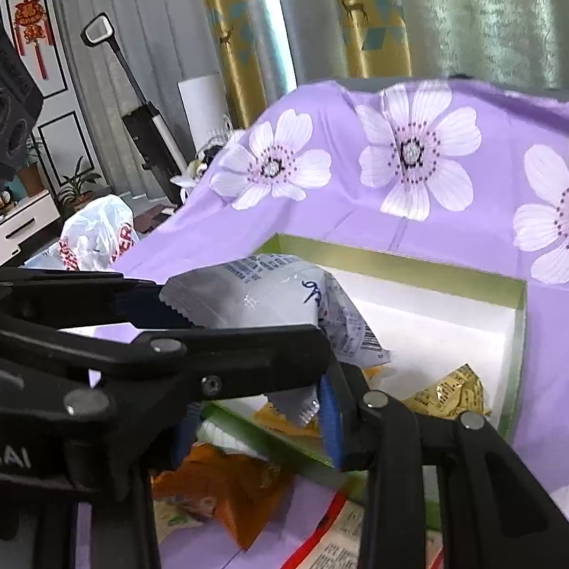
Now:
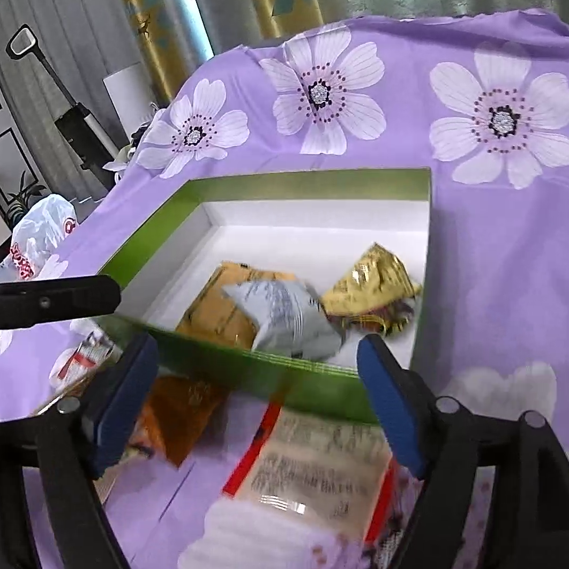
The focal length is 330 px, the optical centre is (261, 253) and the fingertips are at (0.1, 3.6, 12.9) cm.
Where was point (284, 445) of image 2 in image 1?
[348, 538]
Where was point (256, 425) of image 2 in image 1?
[321, 514]
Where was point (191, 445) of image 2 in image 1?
[260, 529]
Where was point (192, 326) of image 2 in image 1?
[270, 415]
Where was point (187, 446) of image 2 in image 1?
[256, 530]
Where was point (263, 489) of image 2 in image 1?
out of view
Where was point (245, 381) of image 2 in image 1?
[314, 471]
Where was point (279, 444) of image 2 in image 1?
[343, 537]
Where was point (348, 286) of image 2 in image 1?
[429, 401]
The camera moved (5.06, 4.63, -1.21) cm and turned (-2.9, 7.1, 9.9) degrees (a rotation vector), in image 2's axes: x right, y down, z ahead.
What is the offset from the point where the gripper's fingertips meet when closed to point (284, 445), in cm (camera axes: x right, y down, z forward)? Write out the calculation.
In image 1: (348, 538)
Lens distortion: too large to triangulate
Estimated depth: about 17.2 cm
Right of the camera: about 1.4 cm
Down from the camera: about 11.4 cm
From the fingertips = (right, down, depth) - fingertips = (1.4, 11.4, 17.2) - (0.1, 3.6, 12.9) = (1.3, 7.8, 4.3) cm
Between the fingers? no
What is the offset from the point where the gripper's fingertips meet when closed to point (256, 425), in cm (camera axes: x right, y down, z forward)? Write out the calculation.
In image 1: (321, 514)
Lens distortion: too large to triangulate
Estimated depth: about 19.7 cm
Right of the camera: about -0.3 cm
Down from the camera: about 11.4 cm
From the fingertips = (right, down, depth) - fingertips = (-0.3, 11.4, 19.7) - (0.1, 3.6, 12.9) = (-0.4, 7.8, 6.8) cm
Between the fingers? no
